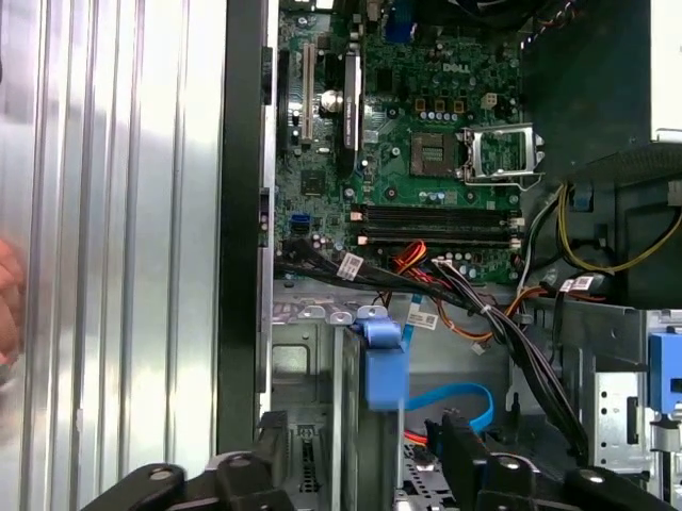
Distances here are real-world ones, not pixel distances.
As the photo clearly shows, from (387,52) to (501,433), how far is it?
1.234 ft

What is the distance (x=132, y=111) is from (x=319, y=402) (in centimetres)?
31.4

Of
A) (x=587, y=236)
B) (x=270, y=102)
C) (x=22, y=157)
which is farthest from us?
(x=587, y=236)

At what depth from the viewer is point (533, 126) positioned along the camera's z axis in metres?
0.39

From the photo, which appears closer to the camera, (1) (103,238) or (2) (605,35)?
(2) (605,35)

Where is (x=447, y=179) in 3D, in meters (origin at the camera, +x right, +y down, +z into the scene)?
(0.100, -0.075, 0.391)

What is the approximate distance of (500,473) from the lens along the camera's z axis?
105mm

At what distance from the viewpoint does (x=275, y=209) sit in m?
0.37

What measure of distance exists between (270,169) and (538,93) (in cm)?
28.9

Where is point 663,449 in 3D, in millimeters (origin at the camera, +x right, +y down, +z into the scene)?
(194, 114, 250)

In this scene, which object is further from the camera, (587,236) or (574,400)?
(587,236)

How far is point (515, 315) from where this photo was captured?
374 millimetres

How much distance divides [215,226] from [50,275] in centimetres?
15.0

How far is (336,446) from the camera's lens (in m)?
0.24

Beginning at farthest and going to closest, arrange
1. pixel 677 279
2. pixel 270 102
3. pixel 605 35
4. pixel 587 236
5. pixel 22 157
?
pixel 587 236, pixel 22 157, pixel 677 279, pixel 605 35, pixel 270 102

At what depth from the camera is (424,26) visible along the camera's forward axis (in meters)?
0.38

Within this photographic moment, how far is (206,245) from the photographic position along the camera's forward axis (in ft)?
1.25

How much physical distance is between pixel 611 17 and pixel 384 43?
0.18 metres

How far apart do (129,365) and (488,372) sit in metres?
0.33

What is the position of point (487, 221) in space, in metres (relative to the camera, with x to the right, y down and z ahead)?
(0.137, -0.035, 0.388)

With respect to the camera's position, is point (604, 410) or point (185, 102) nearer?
point (604, 410)

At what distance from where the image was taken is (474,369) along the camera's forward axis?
1.338 feet

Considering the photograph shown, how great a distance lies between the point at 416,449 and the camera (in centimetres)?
36.1
